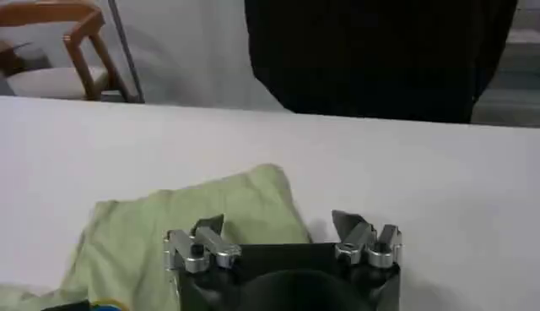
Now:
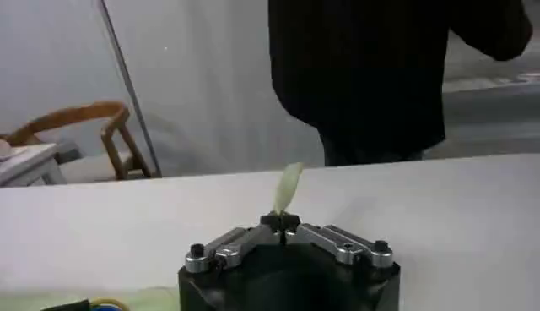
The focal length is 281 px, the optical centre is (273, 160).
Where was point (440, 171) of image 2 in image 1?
[511, 141]
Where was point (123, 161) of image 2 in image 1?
[95, 78]
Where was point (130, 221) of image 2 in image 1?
[59, 160]
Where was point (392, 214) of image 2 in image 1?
[449, 199]
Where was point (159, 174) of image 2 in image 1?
[141, 99]
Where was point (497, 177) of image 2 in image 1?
out of view
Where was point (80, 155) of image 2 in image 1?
[49, 66]
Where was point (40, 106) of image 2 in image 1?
out of view
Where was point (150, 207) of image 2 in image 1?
[93, 142]
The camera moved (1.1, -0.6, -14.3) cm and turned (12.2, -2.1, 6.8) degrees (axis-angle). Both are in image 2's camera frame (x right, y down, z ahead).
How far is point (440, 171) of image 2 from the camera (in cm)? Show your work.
Same point in image 1: (511, 141)
Lens distortion: small
Corrected for the turn = (511, 141) rotated by (-12.2, 2.1, -6.8) degrees = (528, 172)
Shift in x = 528 − 440 = 88 px
Pixels from centre = 528 − 273 = 255 px
Depth = (focal length × move right − pixels from centre × move ahead) ÷ shift = (281 × 1.1 − 255 × (-14.3)) ÷ 88 = (309.1 − (-3646.5)) ÷ 88 = 3955.6 ÷ 88 = 44.9 cm
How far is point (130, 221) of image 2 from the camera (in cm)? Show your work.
Same point in image 1: (59, 160)
Lens distortion: small
Corrected for the turn = (59, 160) rotated by (-12.2, 2.1, -6.8) degrees = (73, 245)
Shift in x = 73 − 130 = -57 px
Pixels from centre = 73 − 273 = -200 px
Depth = (focal length × move right − pixels from centre × move ahead) ÷ shift = (281 × 1.1 − (-200) × (-14.3)) ÷ (-57) = (309.1 − 2860) ÷ (-57) = -2550.9 ÷ (-57) = 44.8 cm
